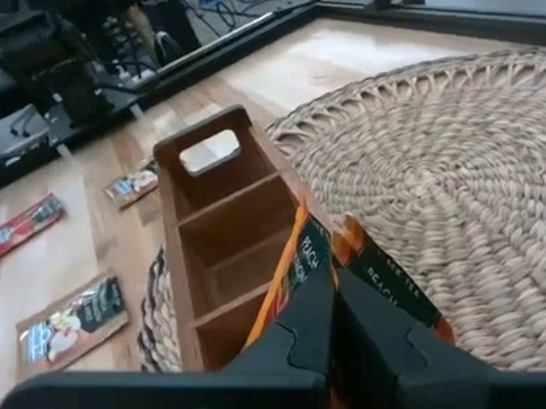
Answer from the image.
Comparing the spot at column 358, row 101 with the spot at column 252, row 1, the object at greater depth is the spot at column 252, row 1.
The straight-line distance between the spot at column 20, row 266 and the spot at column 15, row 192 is 195 mm.
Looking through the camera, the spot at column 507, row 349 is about 166 mm away.
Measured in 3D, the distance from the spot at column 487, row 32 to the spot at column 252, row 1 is 4795 mm.
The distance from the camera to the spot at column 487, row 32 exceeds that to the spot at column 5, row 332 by 76 mm.
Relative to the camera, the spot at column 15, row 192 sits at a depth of 534 mm.
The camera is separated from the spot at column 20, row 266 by 379 mm.
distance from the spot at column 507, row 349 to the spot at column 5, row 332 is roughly 322 mm
